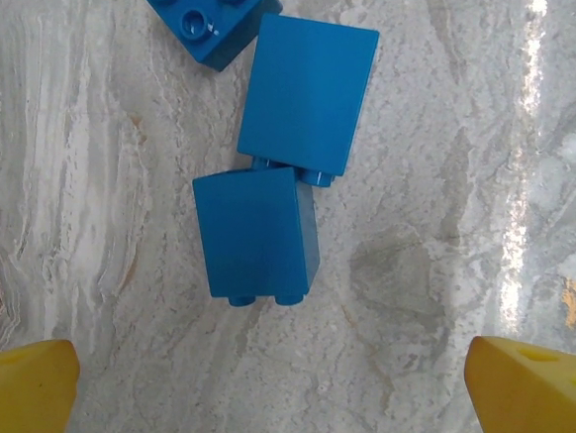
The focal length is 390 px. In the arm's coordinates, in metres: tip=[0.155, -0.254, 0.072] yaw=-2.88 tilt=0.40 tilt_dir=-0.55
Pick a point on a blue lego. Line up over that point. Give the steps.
Blue lego: at (255, 214)
Spot straight below the gripper: (311, 284)
Error right in the image ≈ -0.011 m
Error up in the image ≈ 0.031 m
Image right, in the arm's axes = (cos(yaw), sin(yaw)) = (cos(-2.88), sin(-2.88)) = (-0.966, -0.259)
Image up, in the arm's axes = (-sin(yaw), cos(yaw)) = (0.259, -0.966)
Move = error right × image right + error up × image up = -0.011 × (-0.966, -0.259) + 0.031 × (0.259, -0.966) = (0.019, -0.027) m
Goal = tip + move = (0.155, -0.254) + (0.019, -0.027) = (0.174, -0.281) m
Length of the move = √(0.019² + (-0.027)²) = 0.033 m
Already lined up (within 0.02 m)? 0.033 ≥ 0.02, so no
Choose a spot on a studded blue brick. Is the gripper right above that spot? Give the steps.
Studded blue brick: at (311, 71)
Spot straight below the gripper: (311, 284)
Error right in the image ≈ 0.004 m
Error up in the image ≈ 0.071 m
Image right, in the arm's axes = (cos(yaw), sin(yaw)) = (cos(-2.88), sin(-2.88)) = (-0.966, -0.259)
Image up, in the arm's axes = (-sin(yaw), cos(yaw)) = (0.259, -0.966)
Move = error right × image right + error up × image up = 0.004 × (-0.966, -0.259) + 0.071 × (0.259, -0.966) = (0.015, -0.070) m
Goal = tip + move = (0.155, -0.254) + (0.015, -0.070) = (0.170, -0.324) m
Length of the move = √(0.015² + (-0.070)²) = 0.072 m
Lined up (within 0.02 m)? 0.072 ≥ 0.02, so no
